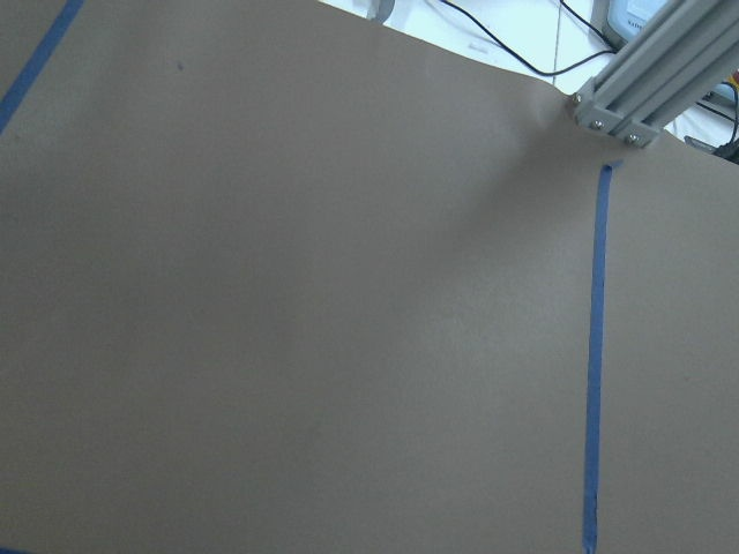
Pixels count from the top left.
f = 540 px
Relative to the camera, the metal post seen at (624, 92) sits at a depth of 39.8 centimeters.
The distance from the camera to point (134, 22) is 35.8 centimeters.
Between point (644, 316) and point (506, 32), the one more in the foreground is point (644, 316).
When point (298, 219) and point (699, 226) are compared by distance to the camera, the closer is point (298, 219).
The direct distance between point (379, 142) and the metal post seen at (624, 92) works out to 18.8 centimeters.
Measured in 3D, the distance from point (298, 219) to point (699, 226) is 32.2 centimeters.
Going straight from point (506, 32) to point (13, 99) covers 49.4 centimeters.
